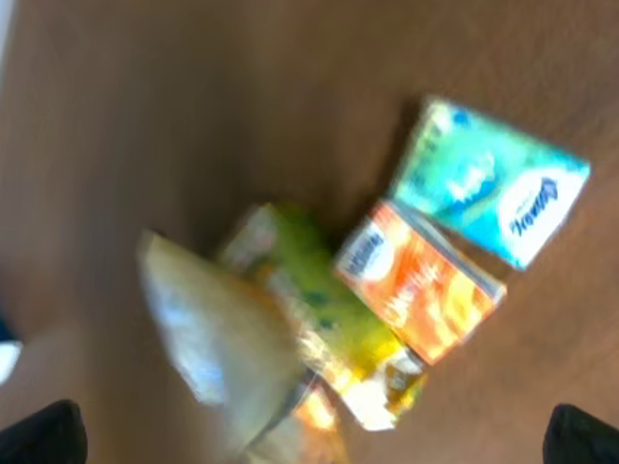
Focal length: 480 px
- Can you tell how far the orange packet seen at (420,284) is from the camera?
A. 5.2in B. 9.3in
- B. 9.3in
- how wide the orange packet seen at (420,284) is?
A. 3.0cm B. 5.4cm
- B. 5.4cm
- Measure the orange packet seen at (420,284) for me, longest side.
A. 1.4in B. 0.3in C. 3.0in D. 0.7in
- C. 3.0in
